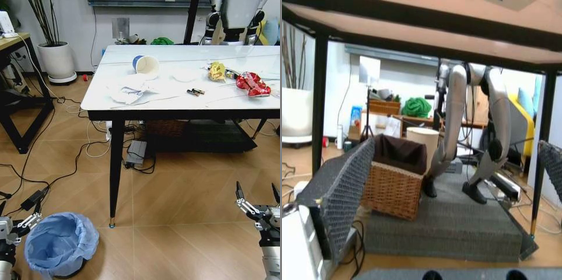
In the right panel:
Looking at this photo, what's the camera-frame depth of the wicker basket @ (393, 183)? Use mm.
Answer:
918 millimeters
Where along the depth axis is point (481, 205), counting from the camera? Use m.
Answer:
1.141 meters
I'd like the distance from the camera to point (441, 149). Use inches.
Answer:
40.8 inches
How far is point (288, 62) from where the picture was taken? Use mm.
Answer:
2171 millimeters
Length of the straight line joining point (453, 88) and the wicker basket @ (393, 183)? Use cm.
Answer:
47.8 centimeters
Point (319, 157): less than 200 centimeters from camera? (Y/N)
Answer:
Y
